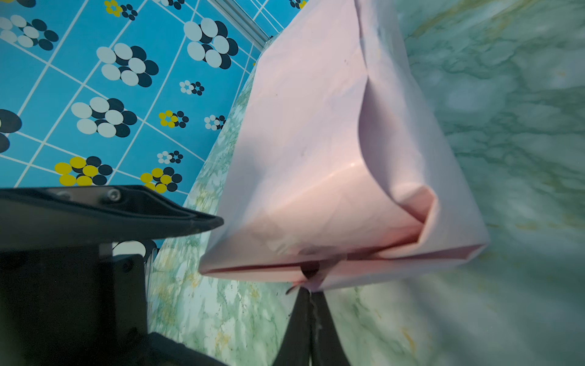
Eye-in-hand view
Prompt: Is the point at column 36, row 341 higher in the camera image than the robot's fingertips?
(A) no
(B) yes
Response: (A)

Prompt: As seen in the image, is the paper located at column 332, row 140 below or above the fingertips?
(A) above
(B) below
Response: (A)

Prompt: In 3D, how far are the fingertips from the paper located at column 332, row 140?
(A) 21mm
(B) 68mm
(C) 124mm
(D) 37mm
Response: (B)

